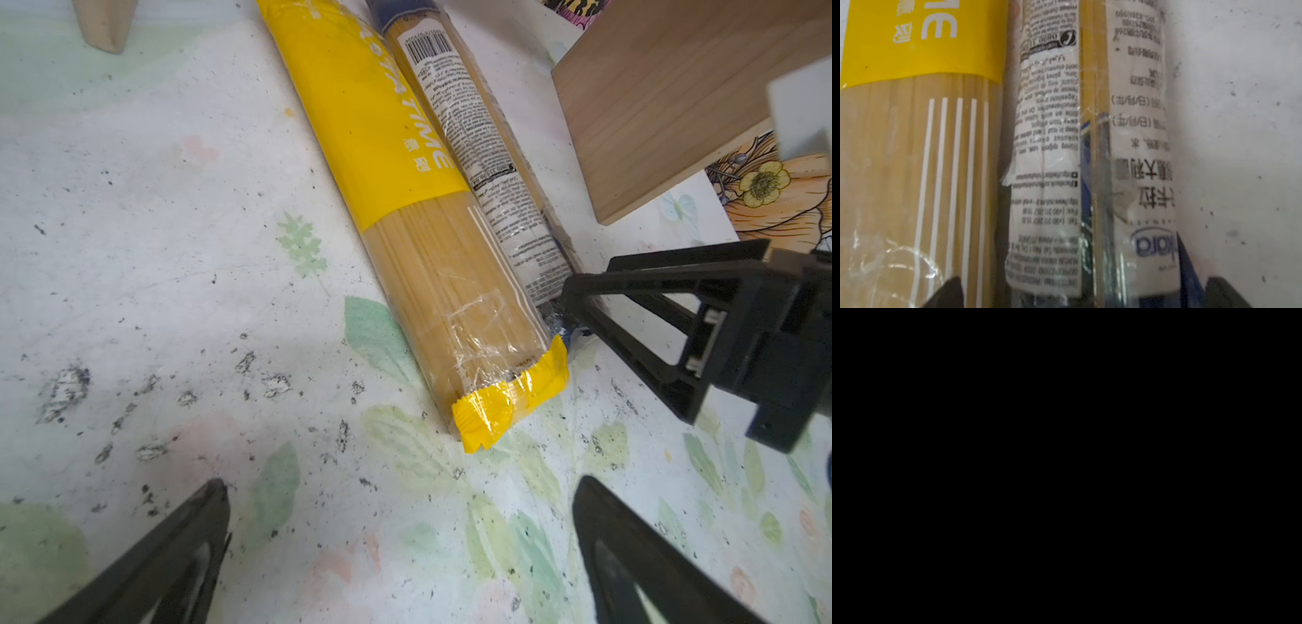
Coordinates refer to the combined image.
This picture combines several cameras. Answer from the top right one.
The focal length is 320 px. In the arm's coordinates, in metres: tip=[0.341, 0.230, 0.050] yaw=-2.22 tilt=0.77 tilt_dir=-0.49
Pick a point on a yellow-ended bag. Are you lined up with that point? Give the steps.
Yellow-ended bag: at (913, 134)
Going straight down, the gripper lands at: (1085, 291)
Gap right in the image ≈ -0.071 m
Gap up in the image ≈ 0.052 m
Image right, in the arm's axes = (cos(yaw), sin(yaw)) = (cos(-2.22), sin(-2.22)) = (-0.605, -0.797)
Image up, in the arm's axes = (-sin(yaw), cos(yaw)) = (0.797, -0.605)
Move = gap right × image right + gap up × image up = -0.071 × (-0.605, -0.797) + 0.052 × (0.797, -0.605) = (0.084, 0.025) m
Goal = tip + move = (0.341, 0.230) + (0.084, 0.025) = (0.425, 0.255) m
Length of the move = √(0.084² + 0.025²) = 0.088 m
Lined up (within 0.02 m)? 0.088 ≥ 0.02, so no
